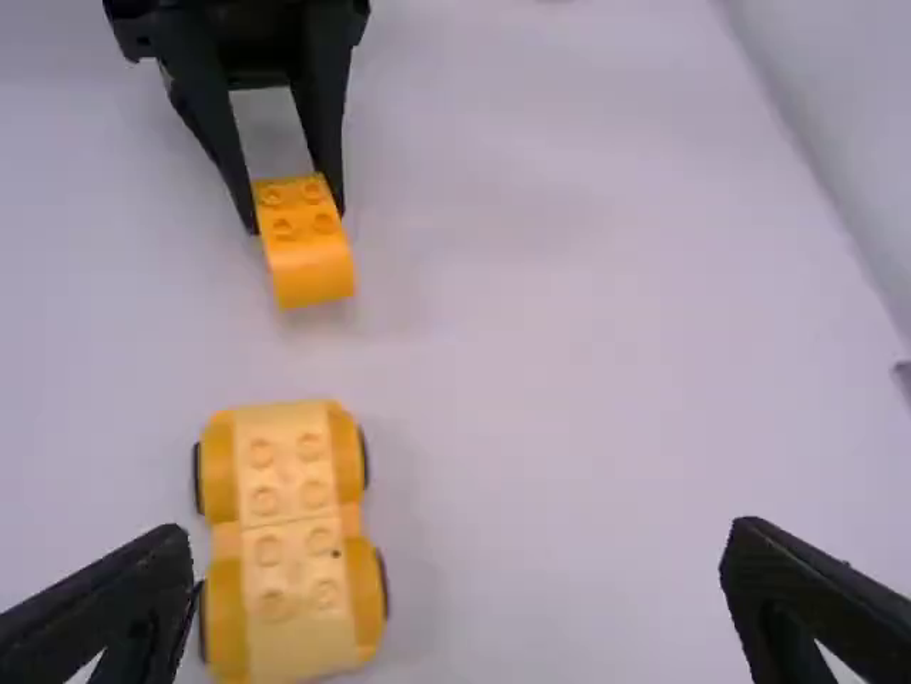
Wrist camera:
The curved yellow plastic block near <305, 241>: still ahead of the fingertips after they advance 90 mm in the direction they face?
yes
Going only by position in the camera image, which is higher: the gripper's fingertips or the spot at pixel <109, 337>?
the spot at pixel <109, 337>
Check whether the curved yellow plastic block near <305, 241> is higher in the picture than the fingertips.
yes
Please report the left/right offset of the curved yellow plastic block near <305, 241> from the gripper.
60 mm to the left
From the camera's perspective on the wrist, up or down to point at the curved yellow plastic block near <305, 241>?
up
